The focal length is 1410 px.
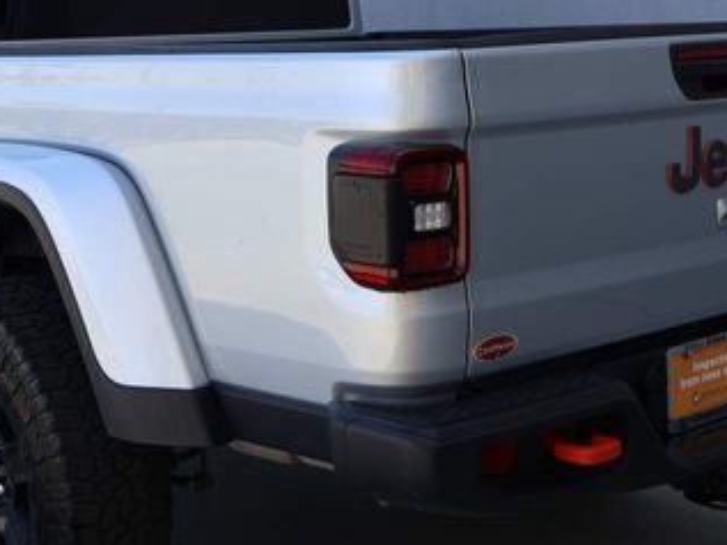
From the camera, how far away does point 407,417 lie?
8.21 feet

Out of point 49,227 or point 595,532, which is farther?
point 595,532

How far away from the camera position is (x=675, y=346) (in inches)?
115

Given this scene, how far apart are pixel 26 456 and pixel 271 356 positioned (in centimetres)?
70

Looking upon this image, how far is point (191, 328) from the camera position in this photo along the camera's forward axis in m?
2.80

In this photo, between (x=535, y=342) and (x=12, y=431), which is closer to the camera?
(x=535, y=342)

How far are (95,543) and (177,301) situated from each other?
1.88 feet

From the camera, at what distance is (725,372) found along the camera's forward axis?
118 inches

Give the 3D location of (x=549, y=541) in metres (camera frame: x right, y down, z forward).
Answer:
(0.52, 0.76, 4.10)

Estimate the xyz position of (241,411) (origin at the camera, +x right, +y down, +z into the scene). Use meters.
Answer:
(-0.24, 0.27, 2.75)

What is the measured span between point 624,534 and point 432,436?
6.16ft

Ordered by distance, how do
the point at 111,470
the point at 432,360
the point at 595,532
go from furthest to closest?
the point at 595,532 → the point at 111,470 → the point at 432,360

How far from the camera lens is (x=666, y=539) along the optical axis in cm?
412

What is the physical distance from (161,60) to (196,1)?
150 cm

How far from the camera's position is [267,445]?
273 centimetres

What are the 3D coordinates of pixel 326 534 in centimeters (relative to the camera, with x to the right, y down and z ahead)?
(-11, 76, 414)

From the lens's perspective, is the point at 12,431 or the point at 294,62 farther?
the point at 12,431

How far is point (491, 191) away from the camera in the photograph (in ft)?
8.28

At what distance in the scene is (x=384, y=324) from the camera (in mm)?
2471

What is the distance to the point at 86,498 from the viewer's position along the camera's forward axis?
293cm

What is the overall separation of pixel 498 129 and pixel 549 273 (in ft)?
1.03

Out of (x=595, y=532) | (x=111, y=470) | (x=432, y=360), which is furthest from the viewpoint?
(x=595, y=532)

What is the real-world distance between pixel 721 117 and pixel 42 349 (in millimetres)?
1498
